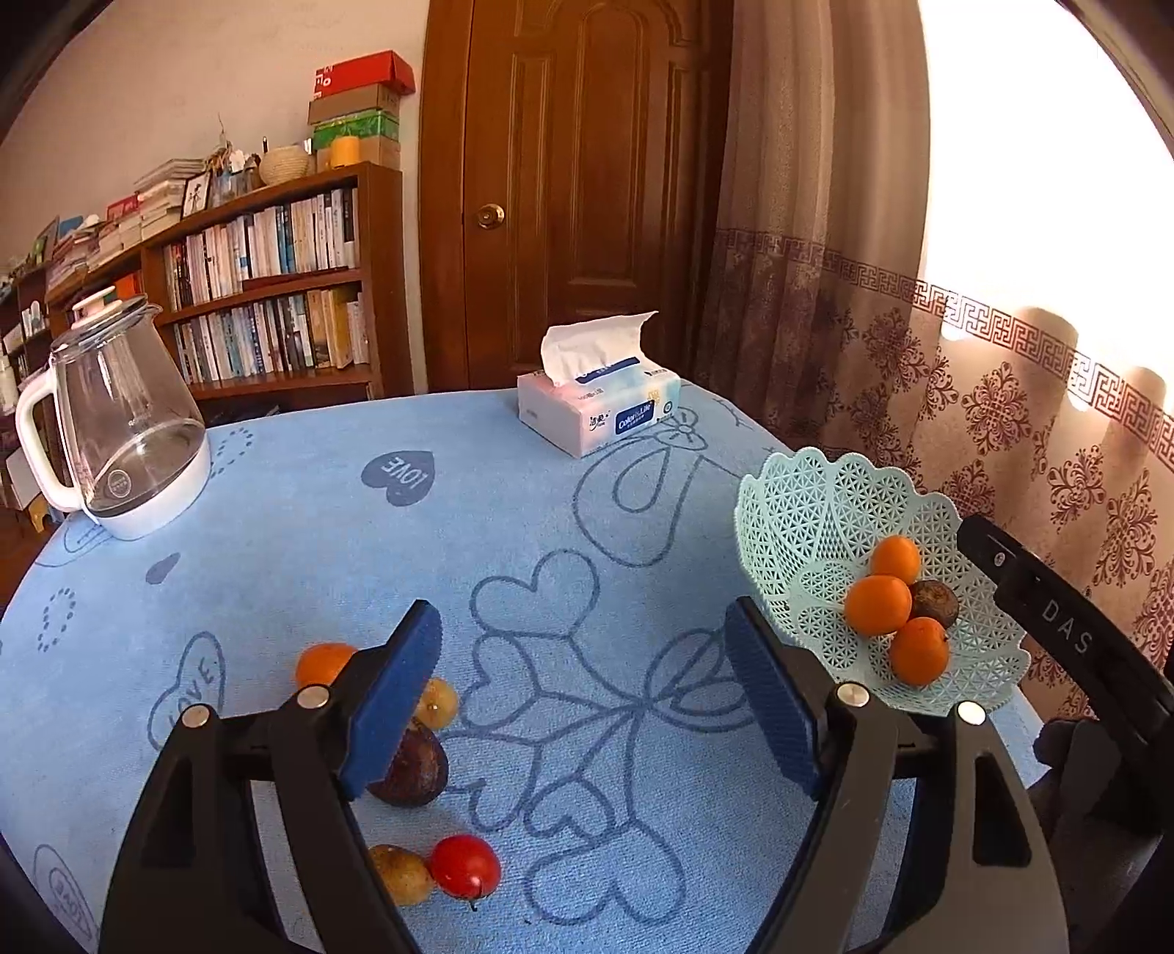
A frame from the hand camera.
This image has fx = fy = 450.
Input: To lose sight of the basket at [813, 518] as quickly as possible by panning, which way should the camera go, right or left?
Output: left
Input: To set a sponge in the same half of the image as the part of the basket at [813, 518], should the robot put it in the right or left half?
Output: right
